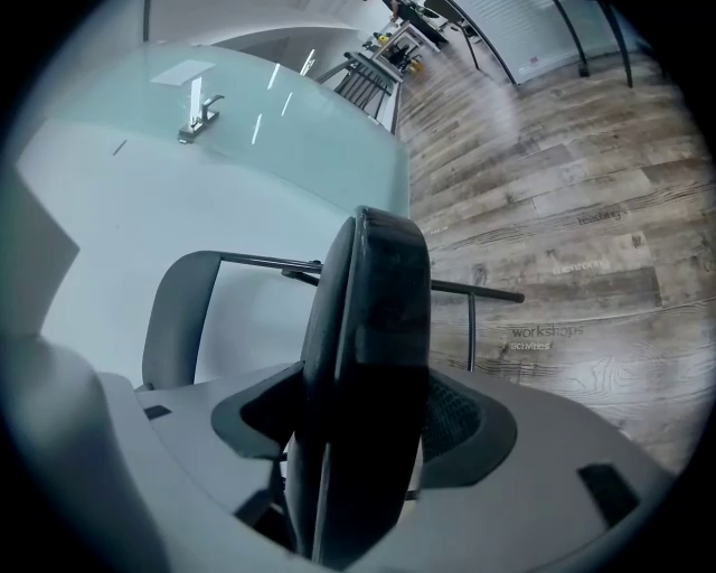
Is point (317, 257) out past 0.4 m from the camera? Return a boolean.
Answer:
True
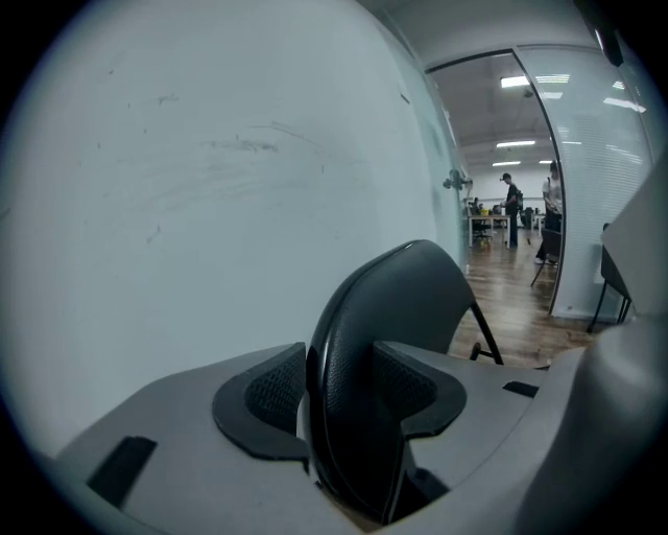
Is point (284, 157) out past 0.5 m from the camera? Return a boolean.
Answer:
False
